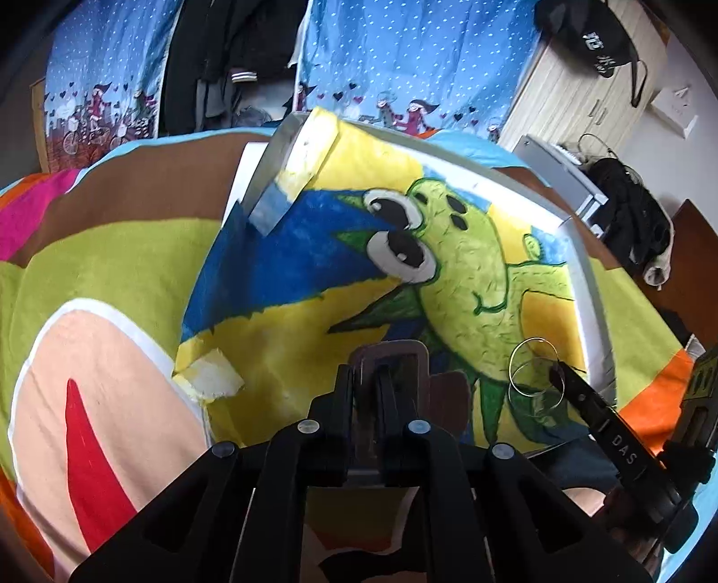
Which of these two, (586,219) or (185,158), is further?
(586,219)

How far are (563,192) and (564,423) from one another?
0.707 metres

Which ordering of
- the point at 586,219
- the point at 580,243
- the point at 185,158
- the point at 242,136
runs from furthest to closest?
the point at 586,219, the point at 580,243, the point at 242,136, the point at 185,158

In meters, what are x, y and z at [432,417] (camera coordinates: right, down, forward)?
(0.034, 0.055, 0.119)

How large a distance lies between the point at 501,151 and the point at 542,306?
11.87 inches

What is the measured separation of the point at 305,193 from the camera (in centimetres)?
18.8

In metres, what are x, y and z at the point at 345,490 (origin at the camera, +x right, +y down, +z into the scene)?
(-0.009, 0.110, 0.133)

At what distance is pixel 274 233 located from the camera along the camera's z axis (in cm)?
16.4

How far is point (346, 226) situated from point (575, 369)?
26.5 centimetres

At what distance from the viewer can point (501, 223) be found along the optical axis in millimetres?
249

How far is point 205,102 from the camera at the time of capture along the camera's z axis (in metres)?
0.583

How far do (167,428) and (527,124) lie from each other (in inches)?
45.14

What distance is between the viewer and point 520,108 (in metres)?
0.644

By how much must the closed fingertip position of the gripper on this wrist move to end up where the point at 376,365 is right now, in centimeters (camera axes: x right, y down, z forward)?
(0.7, -0.6, -0.9)

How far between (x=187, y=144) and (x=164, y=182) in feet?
0.255

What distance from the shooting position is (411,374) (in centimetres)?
12.4

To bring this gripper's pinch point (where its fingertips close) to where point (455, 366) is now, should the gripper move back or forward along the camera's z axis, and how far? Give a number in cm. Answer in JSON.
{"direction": "forward", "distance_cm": 4.3}

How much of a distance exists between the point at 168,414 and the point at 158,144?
0.285 meters

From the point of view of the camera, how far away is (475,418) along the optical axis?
162 mm

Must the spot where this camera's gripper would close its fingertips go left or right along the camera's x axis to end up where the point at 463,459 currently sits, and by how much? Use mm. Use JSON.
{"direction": "right", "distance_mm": 30}

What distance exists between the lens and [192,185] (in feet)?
0.561

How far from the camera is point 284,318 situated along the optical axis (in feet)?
0.495

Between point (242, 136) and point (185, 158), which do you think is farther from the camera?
point (242, 136)

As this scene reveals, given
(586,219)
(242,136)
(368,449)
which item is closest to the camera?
(368,449)

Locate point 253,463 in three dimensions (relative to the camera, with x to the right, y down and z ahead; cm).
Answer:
(-3.0, 4.6, 6.4)

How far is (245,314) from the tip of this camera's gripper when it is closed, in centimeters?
6.7
